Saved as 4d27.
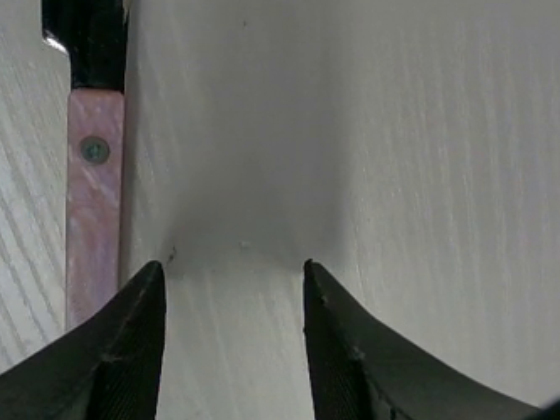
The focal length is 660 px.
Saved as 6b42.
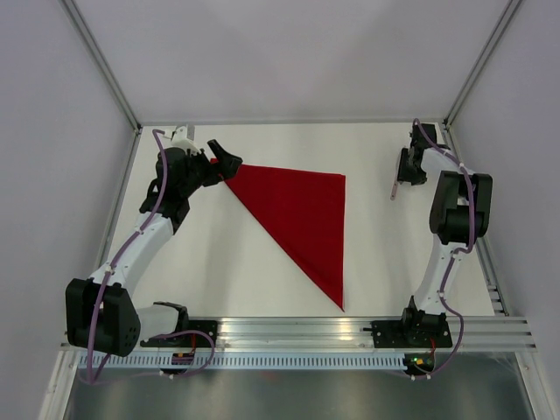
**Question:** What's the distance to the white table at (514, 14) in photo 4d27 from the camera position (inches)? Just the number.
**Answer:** 6

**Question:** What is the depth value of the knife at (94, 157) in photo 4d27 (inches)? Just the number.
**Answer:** 6

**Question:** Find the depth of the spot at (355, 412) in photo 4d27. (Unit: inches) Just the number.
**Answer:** 3

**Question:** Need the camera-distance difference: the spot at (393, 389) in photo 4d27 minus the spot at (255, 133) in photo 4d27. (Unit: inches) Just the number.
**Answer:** -3

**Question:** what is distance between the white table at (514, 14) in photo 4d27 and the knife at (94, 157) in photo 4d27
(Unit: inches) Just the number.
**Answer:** 4

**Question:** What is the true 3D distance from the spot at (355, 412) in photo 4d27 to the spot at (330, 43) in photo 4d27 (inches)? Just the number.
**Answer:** 3

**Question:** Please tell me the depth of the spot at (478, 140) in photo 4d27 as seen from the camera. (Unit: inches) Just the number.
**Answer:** 6

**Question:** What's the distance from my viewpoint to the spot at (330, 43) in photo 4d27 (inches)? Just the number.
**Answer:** 5

